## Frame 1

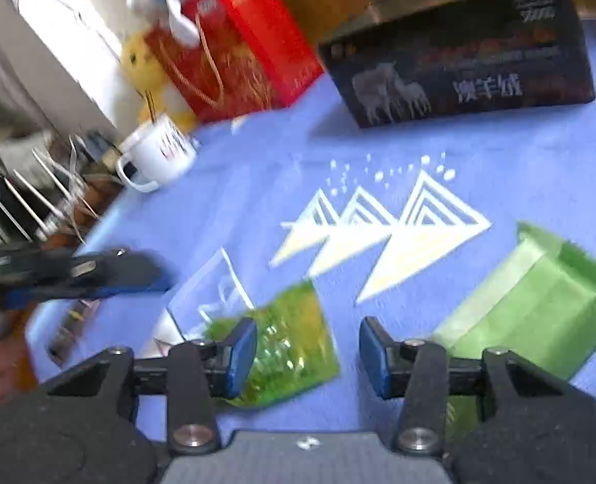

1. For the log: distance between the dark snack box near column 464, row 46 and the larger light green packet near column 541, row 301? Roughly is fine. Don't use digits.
Nineteen centimetres
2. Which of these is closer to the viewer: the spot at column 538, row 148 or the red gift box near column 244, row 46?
The spot at column 538, row 148
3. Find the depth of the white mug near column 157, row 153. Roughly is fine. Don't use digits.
Fifty centimetres
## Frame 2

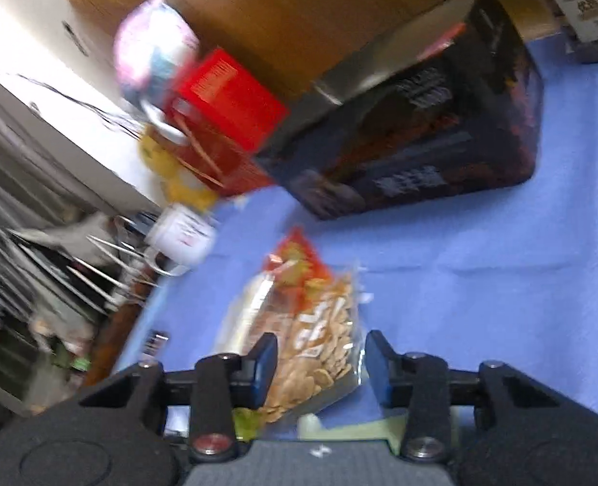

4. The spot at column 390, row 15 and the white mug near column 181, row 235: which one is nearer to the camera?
The spot at column 390, row 15
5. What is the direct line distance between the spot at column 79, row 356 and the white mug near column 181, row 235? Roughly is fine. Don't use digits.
Seventy-one centimetres
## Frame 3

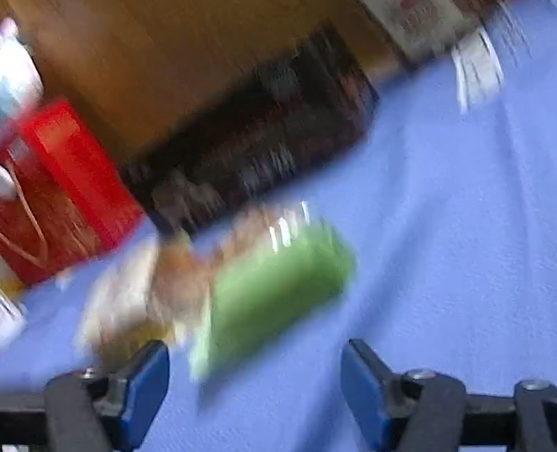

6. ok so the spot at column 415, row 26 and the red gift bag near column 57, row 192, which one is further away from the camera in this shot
The red gift bag near column 57, row 192
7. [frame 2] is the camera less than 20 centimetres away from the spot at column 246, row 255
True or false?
False
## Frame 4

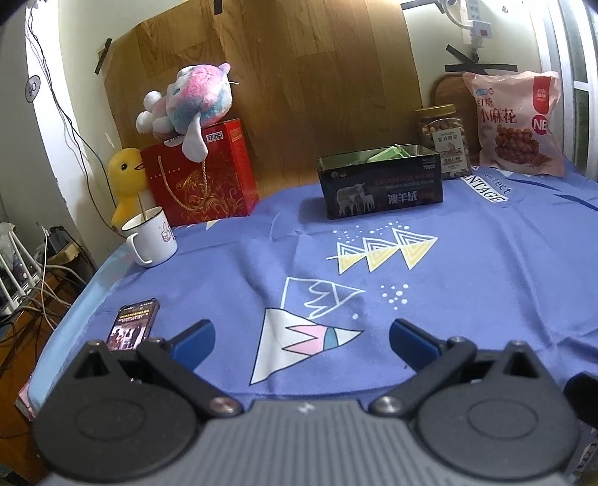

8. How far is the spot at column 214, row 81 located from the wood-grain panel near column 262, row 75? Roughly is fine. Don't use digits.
Thirteen centimetres
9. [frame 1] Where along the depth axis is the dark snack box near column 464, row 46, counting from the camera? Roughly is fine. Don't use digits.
Twenty-two centimetres
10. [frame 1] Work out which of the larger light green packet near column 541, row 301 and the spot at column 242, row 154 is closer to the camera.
The larger light green packet near column 541, row 301
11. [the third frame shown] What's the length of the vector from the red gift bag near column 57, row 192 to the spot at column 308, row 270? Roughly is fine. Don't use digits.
Forty-seven centimetres
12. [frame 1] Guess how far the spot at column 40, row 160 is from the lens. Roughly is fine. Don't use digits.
Seventy-eight centimetres
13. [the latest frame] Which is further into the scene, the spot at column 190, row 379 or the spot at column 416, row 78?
The spot at column 416, row 78
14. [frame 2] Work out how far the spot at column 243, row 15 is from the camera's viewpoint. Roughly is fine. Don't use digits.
Forty-one centimetres
